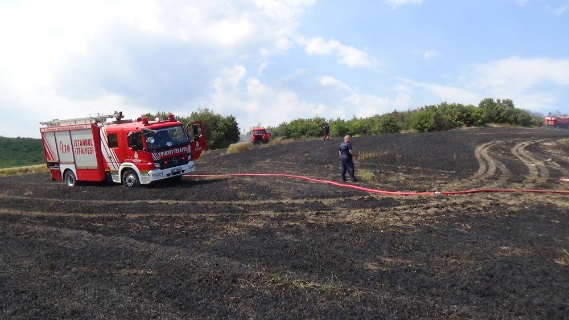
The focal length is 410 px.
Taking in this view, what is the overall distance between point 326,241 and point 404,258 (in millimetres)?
1453

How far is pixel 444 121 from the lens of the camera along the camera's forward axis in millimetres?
45375

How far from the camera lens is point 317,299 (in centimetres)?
470

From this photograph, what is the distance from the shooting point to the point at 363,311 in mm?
4371

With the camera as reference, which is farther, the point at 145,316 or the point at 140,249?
the point at 140,249

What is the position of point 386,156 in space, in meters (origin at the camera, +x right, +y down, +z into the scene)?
(5.43, -0.17, 22.03)

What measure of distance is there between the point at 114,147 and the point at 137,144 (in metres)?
1.61

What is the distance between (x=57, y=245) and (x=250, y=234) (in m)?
3.54

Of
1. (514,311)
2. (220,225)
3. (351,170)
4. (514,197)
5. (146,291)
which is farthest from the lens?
(351,170)

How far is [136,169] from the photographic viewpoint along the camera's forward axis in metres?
15.1

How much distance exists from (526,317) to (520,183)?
10.00 metres

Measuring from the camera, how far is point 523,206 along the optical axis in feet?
30.7

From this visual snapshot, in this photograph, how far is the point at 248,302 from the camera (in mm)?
4680

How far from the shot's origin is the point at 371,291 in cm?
488

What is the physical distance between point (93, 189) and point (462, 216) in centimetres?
1344

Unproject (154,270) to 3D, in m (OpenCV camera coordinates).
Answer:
(-1.85, 1.57, 5.86)

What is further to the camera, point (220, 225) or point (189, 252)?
point (220, 225)

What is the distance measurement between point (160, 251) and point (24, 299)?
2.07 m

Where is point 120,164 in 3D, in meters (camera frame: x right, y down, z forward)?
(-6.26, 0.16, 15.71)

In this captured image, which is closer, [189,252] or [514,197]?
[189,252]

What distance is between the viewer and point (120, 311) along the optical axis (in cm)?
457

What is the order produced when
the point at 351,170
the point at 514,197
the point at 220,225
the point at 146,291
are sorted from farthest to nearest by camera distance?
the point at 351,170, the point at 514,197, the point at 220,225, the point at 146,291

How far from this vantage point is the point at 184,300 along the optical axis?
4.79m
